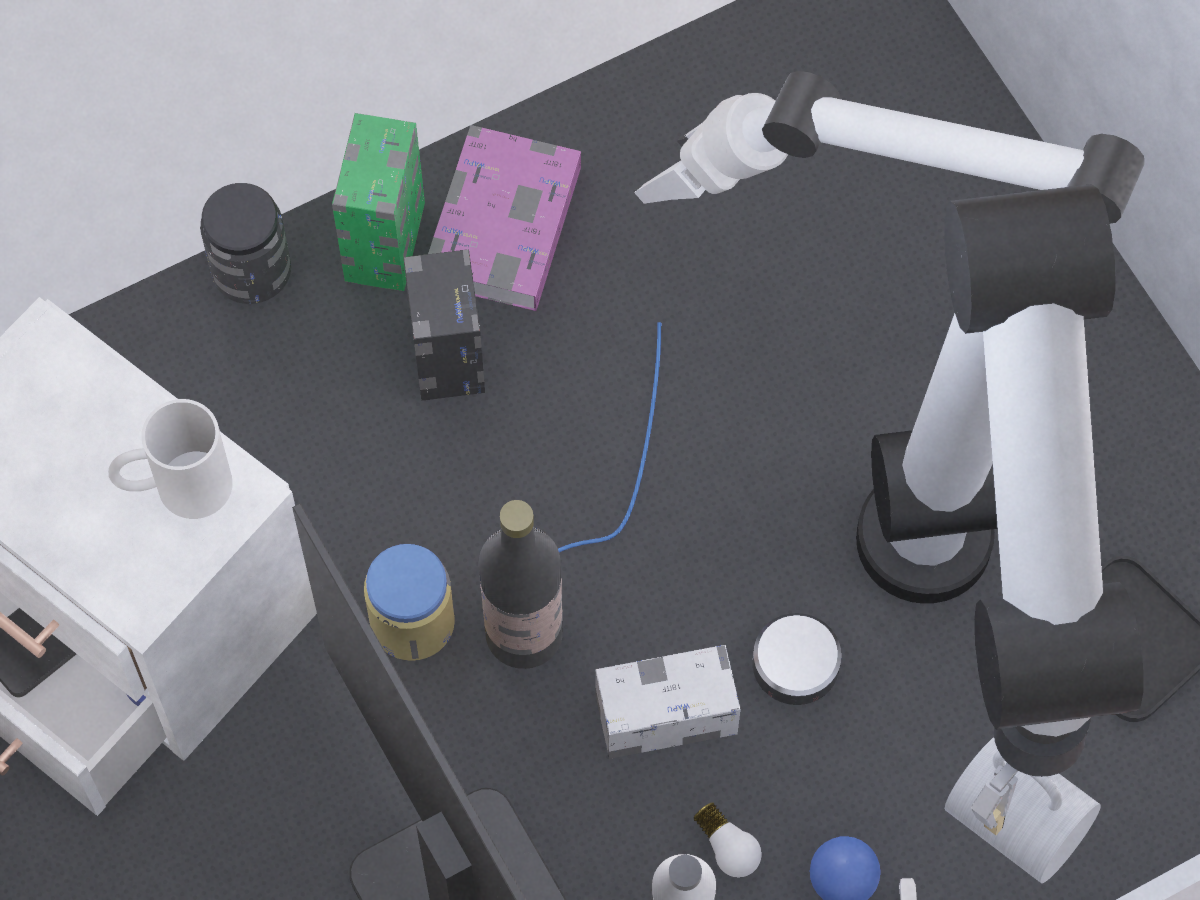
Can you tell how far the jar @ (x=409, y=602) is from the camera, in cm?
Answer:
300 cm.
How far away does the box @ (x=378, y=201) sit from the point where this was shot, in cm?
Answer:
311 cm.
What is the depth value of the bottle @ (x=521, y=590), in cm?
Answer:
292 cm.
How far from the bottle @ (x=521, y=590) is the surface at (x=68, y=494), in cm?
Answer:
42 cm.
Could you check if the surface at (x=41, y=412) is closer to the camera than 200 cm? (Y/N)
Answer:
N.
